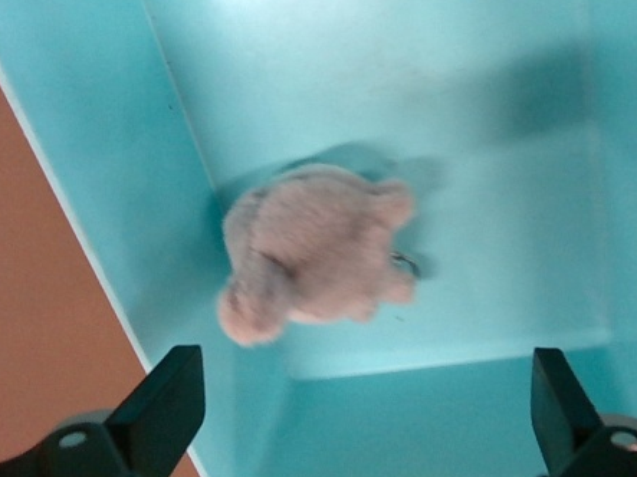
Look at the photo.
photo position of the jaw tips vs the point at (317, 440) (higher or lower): Higher
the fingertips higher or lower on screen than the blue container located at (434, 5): Lower
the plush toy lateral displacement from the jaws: Left 35 millimetres
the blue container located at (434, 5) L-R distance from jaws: Right 26 millimetres
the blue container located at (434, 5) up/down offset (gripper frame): Up 134 millimetres
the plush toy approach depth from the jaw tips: 110 millimetres
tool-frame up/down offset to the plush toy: Up 21 millimetres
